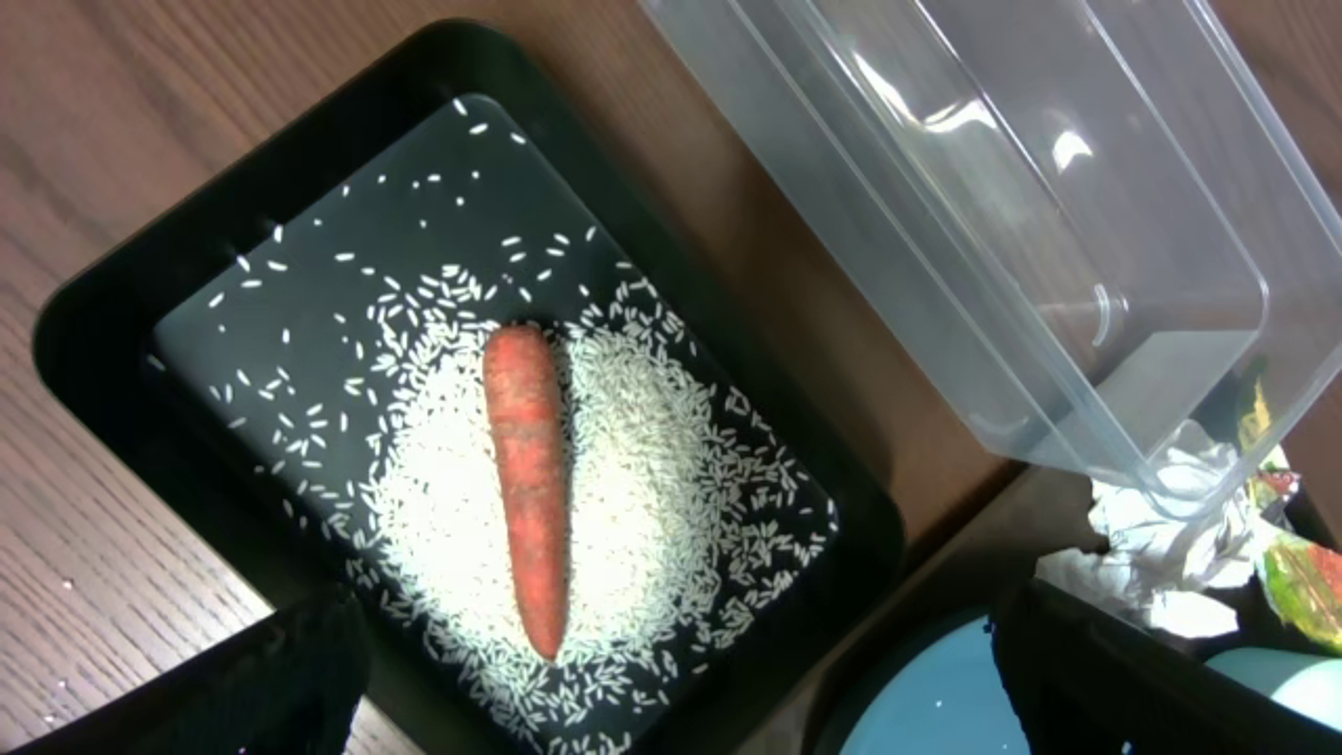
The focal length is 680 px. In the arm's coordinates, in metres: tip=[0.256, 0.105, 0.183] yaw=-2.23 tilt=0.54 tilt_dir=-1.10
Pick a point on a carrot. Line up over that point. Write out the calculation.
Carrot: at (518, 365)
Spot straight below the gripper: (560, 476)
Offset right in the picture ≈ -0.017 m
Offset up in the picture ≈ 0.041 m
Picture right, in the arm's axes = (cos(yaw), sin(yaw)) = (cos(-2.23), sin(-2.23)) = (-0.612, -0.790)
Picture up, in the arm's axes = (-sin(yaw), cos(yaw)) = (0.790, -0.612)
Move = offset right × picture right + offset up × picture up = -0.017 × (-0.612, -0.790) + 0.041 × (0.790, -0.612) = (0.043, -0.012) m
Target = tip + move = (0.256, 0.105) + (0.043, -0.012) = (0.299, 0.093) m
Distance to move = √(0.043² + (-0.012)²) = 0.045 m
Lined up to begin with (within 0.02 m)? 0.045 ≥ 0.02, so no
